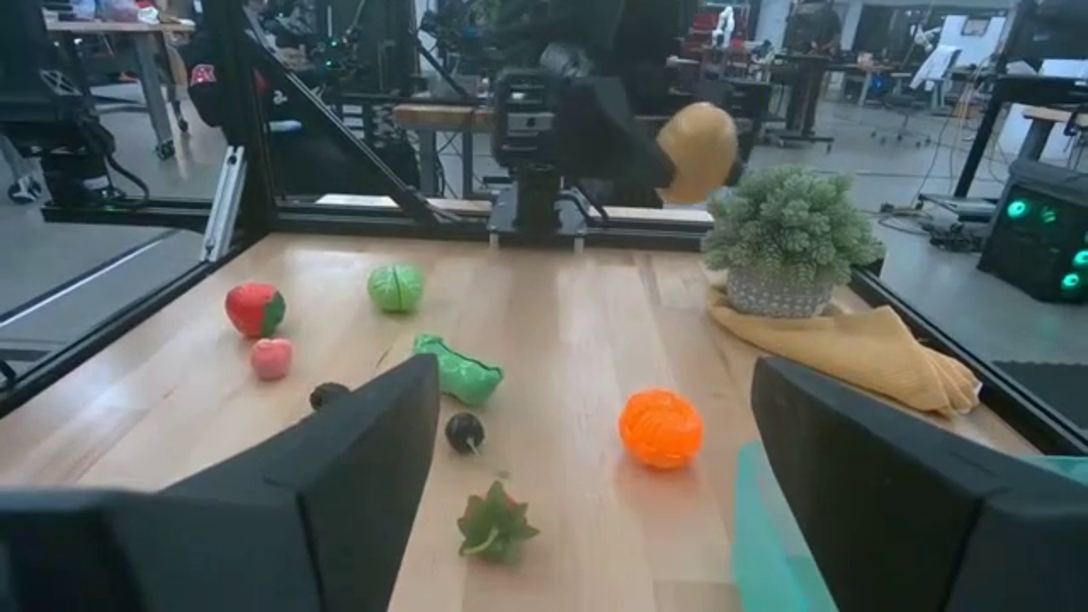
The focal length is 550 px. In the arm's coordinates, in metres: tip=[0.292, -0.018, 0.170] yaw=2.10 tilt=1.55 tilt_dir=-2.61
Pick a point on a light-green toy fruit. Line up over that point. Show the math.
Light-green toy fruit: at (395, 283)
Going straight down, the gripper lands: below the picture
Offset right in the picture ≈ -0.143 m
Offset up in the picture ≈ 0.386 m
Picture right, in the arm's axes = (cos(yaw), sin(yaw)) = (cos(2.10), sin(2.10)) = (-0.505, 0.863)
Picture up, in the arm's axes = (-sin(yaw), cos(yaw)) = (-0.863, -0.505)
Move = offset right * picture right + offset up * picture up = -0.143 * (-0.505, 0.863) + 0.386 * (-0.863, -0.505) = (-0.261, -0.318) m
New position = tip + move = (0.292, -0.018) + (-0.261, -0.318) = (0.031, -0.336) m
Distance to move = sqrt((-0.261)^2 + (-0.318)^2) = 0.411 m
Lined up before moving (within 0.02 m)? 0.411 >= 0.02, so no
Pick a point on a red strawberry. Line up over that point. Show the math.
Red strawberry: at (255, 300)
Going straight down, the gripper lands: below the picture
Offset right in the picture ≈ -0.247 m
Offset up in the picture ≈ 0.333 m
Picture right, in the arm's axes = (cos(yaw), sin(yaw)) = (cos(2.10), sin(2.10)) = (-0.505, 0.863)
Picture up, in the arm's axes = (-sin(yaw), cos(yaw)) = (-0.863, -0.505)
Move = offset right * picture right + offset up * picture up = -0.247 * (-0.505, 0.863) + 0.333 * (-0.863, -0.505) = (-0.163, -0.381) m
New position = tip + move = (0.292, -0.018) + (-0.163, -0.381) = (0.129, -0.399) m
Distance to move = sqrt((-0.163)^2 + (-0.381)^2) = 0.414 m
Lined up before moving (within 0.02 m)? 0.414 >= 0.02, so no
